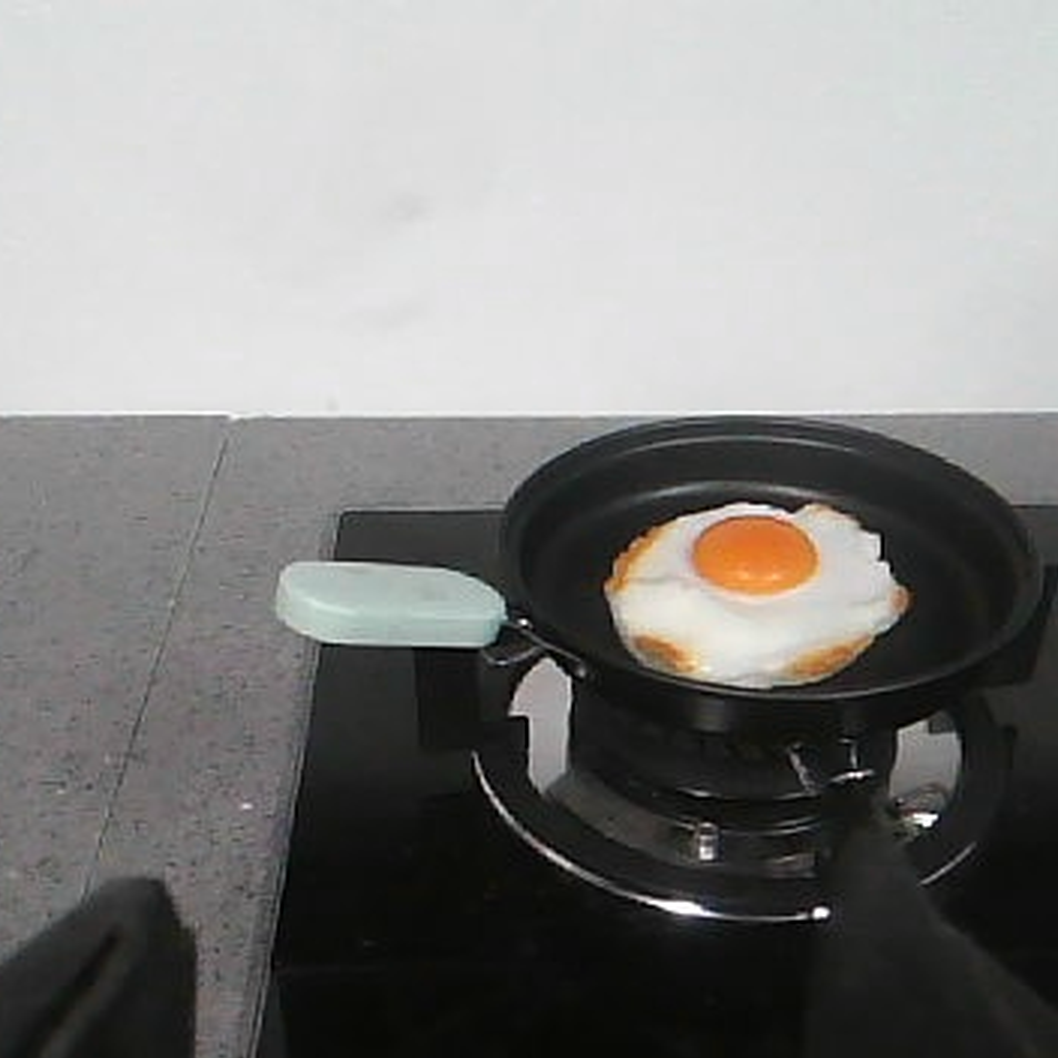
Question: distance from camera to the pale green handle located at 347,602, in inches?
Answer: 14.7 inches

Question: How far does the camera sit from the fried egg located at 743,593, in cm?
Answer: 45.3 centimeters

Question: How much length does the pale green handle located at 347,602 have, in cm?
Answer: 6.2 centimeters

